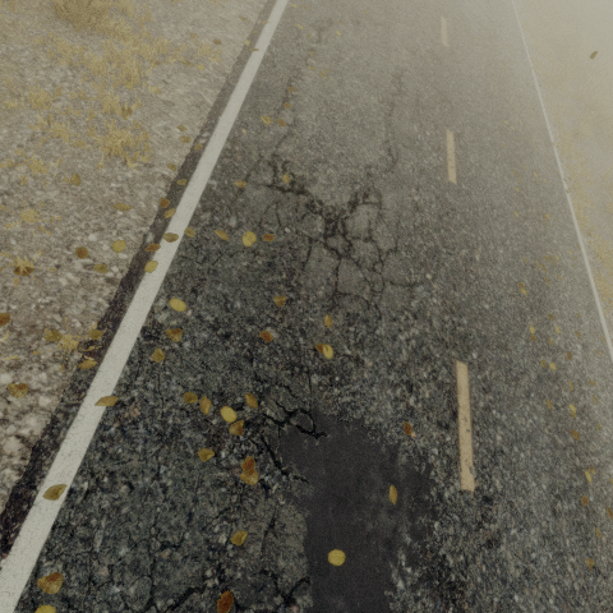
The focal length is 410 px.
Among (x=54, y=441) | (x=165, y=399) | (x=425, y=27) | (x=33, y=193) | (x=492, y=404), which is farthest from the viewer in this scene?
(x=425, y=27)

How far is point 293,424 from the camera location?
370cm

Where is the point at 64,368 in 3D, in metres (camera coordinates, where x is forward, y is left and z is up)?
(3.34, 1.94, -0.51)

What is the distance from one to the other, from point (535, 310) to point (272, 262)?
4.39 m

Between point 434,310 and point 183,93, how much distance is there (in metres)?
4.31

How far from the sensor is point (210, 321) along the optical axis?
3907 millimetres

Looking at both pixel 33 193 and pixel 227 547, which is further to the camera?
pixel 33 193

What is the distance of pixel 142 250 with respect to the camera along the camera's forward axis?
13.4 ft

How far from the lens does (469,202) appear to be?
22.7 ft

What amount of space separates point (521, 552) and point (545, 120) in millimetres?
11082

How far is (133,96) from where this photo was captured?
202 inches

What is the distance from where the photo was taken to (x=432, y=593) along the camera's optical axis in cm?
345

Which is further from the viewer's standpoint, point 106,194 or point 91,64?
point 91,64

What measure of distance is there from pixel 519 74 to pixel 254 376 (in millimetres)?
12404

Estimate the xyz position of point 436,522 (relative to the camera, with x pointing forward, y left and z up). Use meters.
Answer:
(3.79, -1.25, -2.09)

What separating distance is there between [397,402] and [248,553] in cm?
206

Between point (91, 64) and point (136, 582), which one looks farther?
point (91, 64)

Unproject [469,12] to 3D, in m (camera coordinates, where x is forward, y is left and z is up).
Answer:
(11.96, -4.68, 8.39)

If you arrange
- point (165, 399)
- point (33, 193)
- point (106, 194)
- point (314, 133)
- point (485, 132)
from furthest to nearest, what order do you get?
point (485, 132), point (314, 133), point (106, 194), point (33, 193), point (165, 399)

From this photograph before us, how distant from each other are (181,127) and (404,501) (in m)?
4.89

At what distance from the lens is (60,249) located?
3.83 metres

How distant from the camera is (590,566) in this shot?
14.3ft

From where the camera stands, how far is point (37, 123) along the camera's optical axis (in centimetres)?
429
